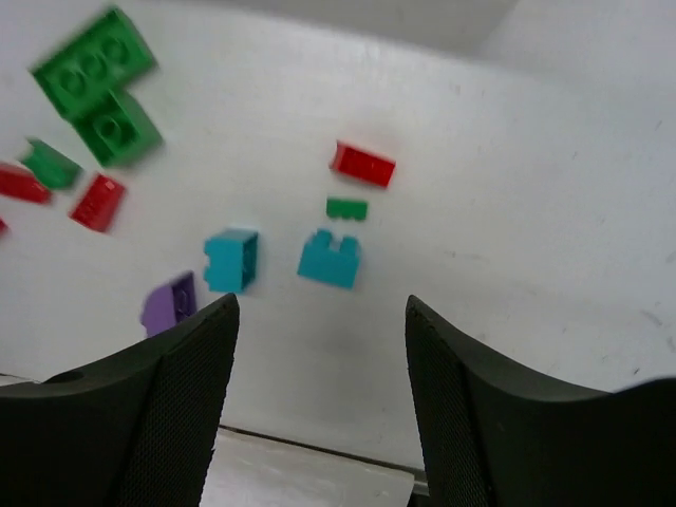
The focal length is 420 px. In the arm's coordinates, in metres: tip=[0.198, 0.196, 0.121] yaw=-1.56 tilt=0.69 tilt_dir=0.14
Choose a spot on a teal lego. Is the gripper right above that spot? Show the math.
Teal lego: pixel (330, 264)
Where the gripper would land: (341, 261)
Error right in the image ≈ -0.006 m
Error up in the image ≈ -0.002 m
Image right, in the arm's axes = (cos(yaw), sin(yaw)) = (cos(-1.56), sin(-1.56)) = (0.011, -1.000)
Image up, in the arm's axes = (-sin(yaw), cos(yaw)) = (1.000, 0.011)
Move = error right * image right + error up * image up = -0.006 * (0.011, -1.000) + (-0.002) * (1.000, 0.011) = (-0.002, 0.006) m
Target = tip + move = (0.198, 0.196) + (-0.002, 0.006) = (0.196, 0.202) m
Distance to move = sqrt((-0.002)^2 + 0.006^2) = 0.006 m
Lined up (within 0.02 m)? 0.006 < 0.02, so yes
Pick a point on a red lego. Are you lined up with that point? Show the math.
Red lego: pixel (360, 164)
Where the gripper would land: (341, 261)
Error right in the image ≈ 0.009 m
Error up in the image ≈ 0.052 m
Image right, in the arm's axes = (cos(yaw), sin(yaw)) = (cos(-1.56), sin(-1.56)) = (0.011, -1.000)
Image up, in the arm's axes = (-sin(yaw), cos(yaw)) = (1.000, 0.011)
Move = error right * image right + error up * image up = 0.009 * (0.011, -1.000) + 0.052 * (1.000, 0.011) = (0.052, -0.008) m
Target = tip + move = (0.198, 0.196) + (0.052, -0.008) = (0.250, 0.188) m
Distance to move = sqrt(0.052^2 + (-0.008)^2) = 0.053 m
Lined up (within 0.02 m)? 0.053 >= 0.02, so no
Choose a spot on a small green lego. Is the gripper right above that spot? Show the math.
Small green lego: pixel (116, 131)
Where the gripper would land: (341, 261)
Error right in the image ≈ -0.131 m
Error up in the image ≈ 0.068 m
Image right, in the arm's axes = (cos(yaw), sin(yaw)) = (cos(-1.56), sin(-1.56)) = (0.011, -1.000)
Image up, in the arm's axes = (-sin(yaw), cos(yaw)) = (1.000, 0.011)
Move = error right * image right + error up * image up = -0.131 * (0.011, -1.000) + 0.068 * (1.000, 0.011) = (0.067, 0.132) m
Target = tip + move = (0.198, 0.196) + (0.067, 0.132) = (0.265, 0.328) m
Distance to move = sqrt(0.067^2 + 0.132^2) = 0.148 m
Lined up (within 0.02 m)? 0.148 >= 0.02, so no
